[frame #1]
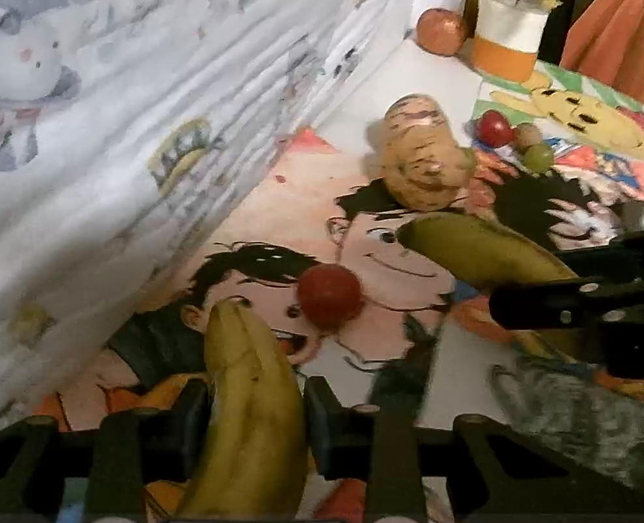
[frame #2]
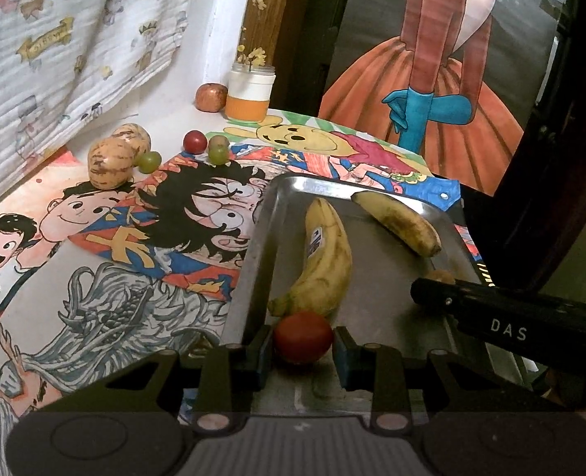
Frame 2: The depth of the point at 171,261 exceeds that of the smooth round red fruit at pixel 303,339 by 61 mm.
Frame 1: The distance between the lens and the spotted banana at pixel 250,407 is 121 mm.
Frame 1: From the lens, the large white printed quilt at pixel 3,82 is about 91 mm away.
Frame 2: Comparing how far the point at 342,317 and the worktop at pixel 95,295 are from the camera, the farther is the point at 342,317.
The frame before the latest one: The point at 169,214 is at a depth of 173 mm.
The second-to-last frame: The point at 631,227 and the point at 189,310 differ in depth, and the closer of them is the point at 189,310.
